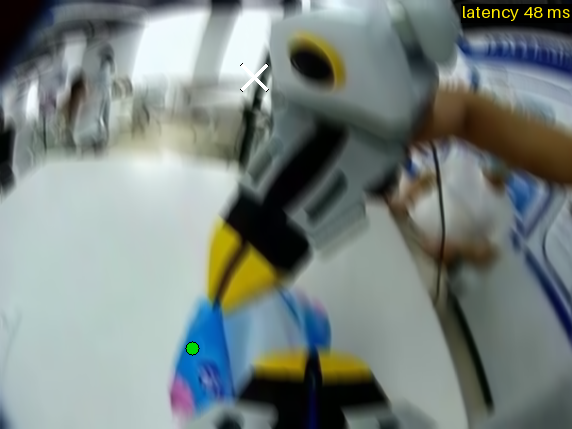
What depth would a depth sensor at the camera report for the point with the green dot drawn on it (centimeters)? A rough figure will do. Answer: 11
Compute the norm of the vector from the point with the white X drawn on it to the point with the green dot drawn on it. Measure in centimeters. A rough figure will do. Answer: 430
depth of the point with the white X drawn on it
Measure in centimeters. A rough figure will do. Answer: 350
